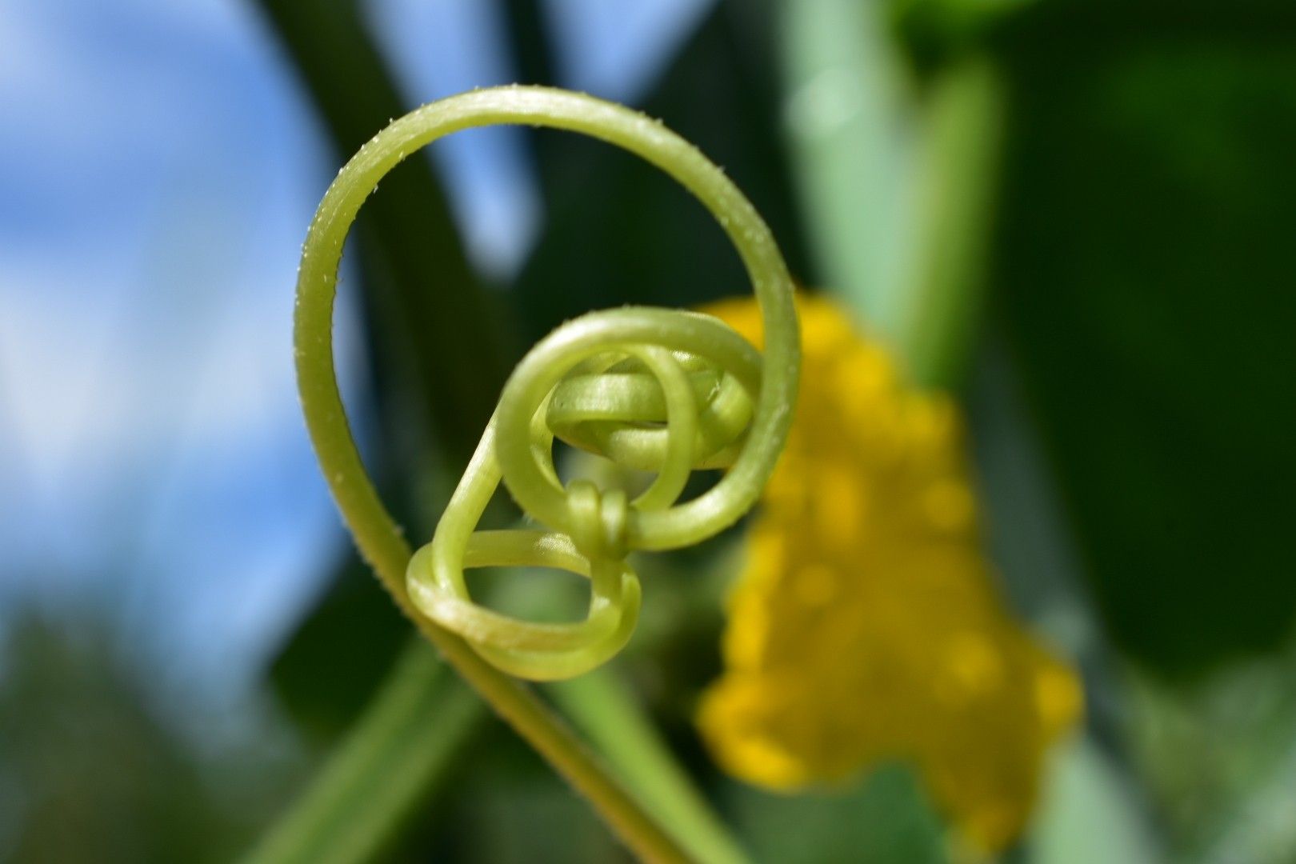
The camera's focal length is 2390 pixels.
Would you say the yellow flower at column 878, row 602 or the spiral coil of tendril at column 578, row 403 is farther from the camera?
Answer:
the yellow flower
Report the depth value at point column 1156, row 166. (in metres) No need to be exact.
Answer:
0.19 m
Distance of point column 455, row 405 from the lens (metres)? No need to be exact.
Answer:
0.15 m
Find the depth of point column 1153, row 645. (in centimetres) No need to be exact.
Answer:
19 cm
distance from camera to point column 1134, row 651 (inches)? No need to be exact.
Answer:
7 in
